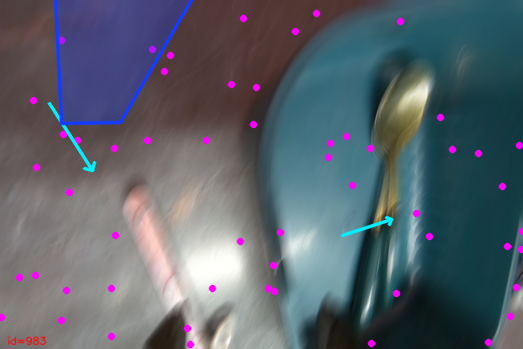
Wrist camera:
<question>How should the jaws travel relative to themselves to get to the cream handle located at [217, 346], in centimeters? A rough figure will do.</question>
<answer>left 3 centimeters, down 8 centimeters and forward 4 centimeters</answer>
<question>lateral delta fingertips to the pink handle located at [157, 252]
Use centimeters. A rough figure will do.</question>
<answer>left 6 centimeters</answer>
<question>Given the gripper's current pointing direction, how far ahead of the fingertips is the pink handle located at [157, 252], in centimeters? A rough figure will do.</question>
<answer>4 centimeters</answer>
